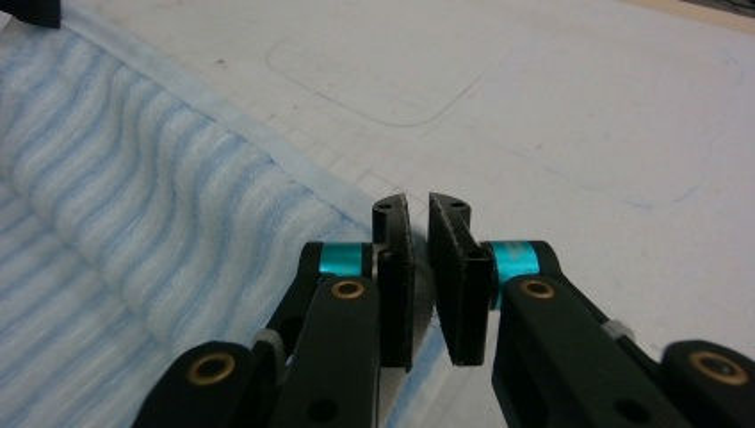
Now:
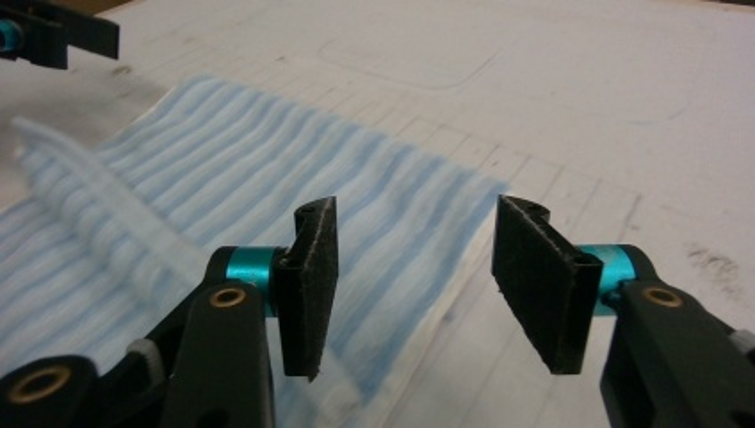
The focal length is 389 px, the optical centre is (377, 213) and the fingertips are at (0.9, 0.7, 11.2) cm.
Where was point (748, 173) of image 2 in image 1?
out of view
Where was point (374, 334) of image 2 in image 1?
out of view
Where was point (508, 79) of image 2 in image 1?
[488, 119]
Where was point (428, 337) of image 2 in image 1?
out of view
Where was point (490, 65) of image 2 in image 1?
[469, 95]
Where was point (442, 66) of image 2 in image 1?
[411, 92]
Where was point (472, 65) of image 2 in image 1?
[448, 93]
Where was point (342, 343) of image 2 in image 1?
out of view
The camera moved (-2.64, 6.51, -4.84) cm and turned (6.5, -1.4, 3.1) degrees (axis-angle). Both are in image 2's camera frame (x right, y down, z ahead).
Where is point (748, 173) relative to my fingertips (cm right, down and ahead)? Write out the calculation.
Match in image 1: out of view, so can't triangulate
Depth ≈ 19.8 cm
Right of the camera ≈ 19.1 cm
Down from the camera ≈ -2.0 cm
From the fingertips = (right, down, depth) - fingertips = (19.1, -2.0, 19.8) - (0.9, 0.7, 11.2) = (18.2, -2.7, 8.6) cm
Between the fingers? no
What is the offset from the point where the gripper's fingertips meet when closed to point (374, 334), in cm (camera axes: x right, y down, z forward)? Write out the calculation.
Match in image 1: out of view, so can't triangulate
Depth ≈ 15.7 cm
Right of the camera = (x - centre x) * depth / focal length = (374 - 377) * 15.7 / 389 = -0.1 cm
Down from the camera = (y - centre y) * depth / focal length = (334 - 213) * 15.7 / 389 = 4.9 cm
From the fingertips = (right, down, depth) - fingertips = (-0.1, 4.9, 15.7) - (0.9, 0.7, 11.2) = (-1.0, 4.2, 4.5) cm
Between the fingers? no
